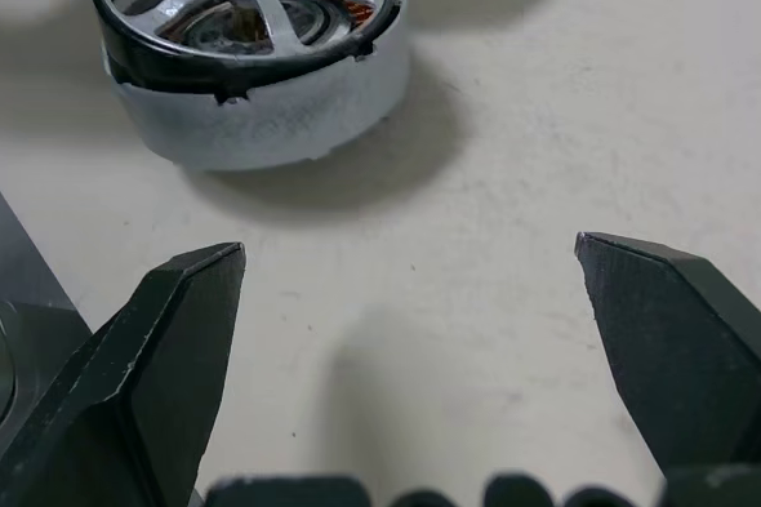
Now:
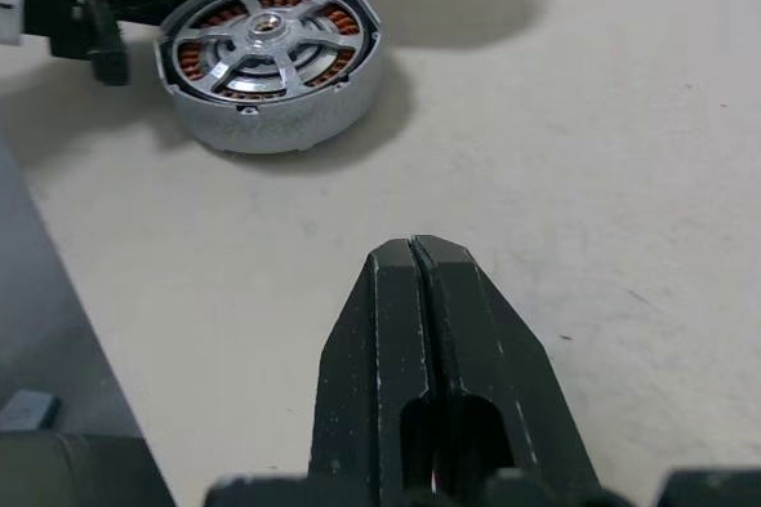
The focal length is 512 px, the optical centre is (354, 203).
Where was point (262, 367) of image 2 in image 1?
[118, 153]
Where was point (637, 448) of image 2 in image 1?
[439, 190]
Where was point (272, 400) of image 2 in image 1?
[126, 177]
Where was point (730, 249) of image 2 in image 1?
[542, 43]
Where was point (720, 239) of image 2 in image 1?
[535, 35]
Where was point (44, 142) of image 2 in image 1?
out of view
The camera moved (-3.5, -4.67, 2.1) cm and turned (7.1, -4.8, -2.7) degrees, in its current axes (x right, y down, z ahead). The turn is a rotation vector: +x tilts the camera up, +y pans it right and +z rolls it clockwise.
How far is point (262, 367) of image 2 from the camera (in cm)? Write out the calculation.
In image 1: (118, 153)
Lens distortion: small
With the camera's turn undone = (118, 153) rotated by (-7.1, 4.8, 2.7) degrees = (170, 208)
Parallax in y = 208 − 367 = -159 px
Pixels from centre = 208 − 203 = 5 px
Depth = (focal length × move down − pixels from centre × move ahead) / parallax = (512 × (-4.67) − 5 × 2.1) / (-159) = (-2391.04 − 10.5) / (-159) = -2401.54 / (-159) = 15.1 cm
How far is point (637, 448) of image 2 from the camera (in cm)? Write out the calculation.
In image 1: (439, 190)
Lens distortion: small
With the camera's turn undone = (439, 190) rotated by (-7.1, 4.8, 2.7) degrees = (483, 259)
Parallax in y = 259 − 448 = -189 px
Pixels from centre = 259 − 203 = 56 px
Depth = (focal length × move down − pixels from centre × move ahead) / parallax = (512 × (-4.67) − 56 × 2.1) / (-189) = (-2391.04 − 117.6) / (-189) = -2508.64 / (-189) = 13.3 cm
